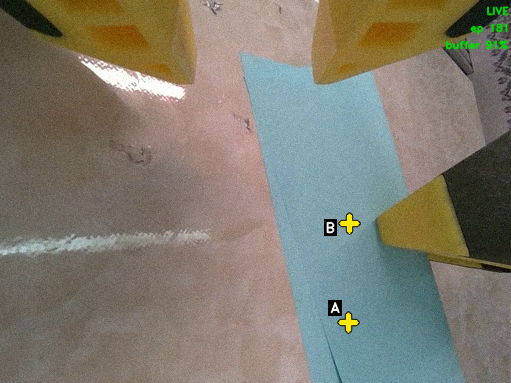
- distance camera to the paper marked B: 184 millimetres
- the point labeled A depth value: 165 millimetres
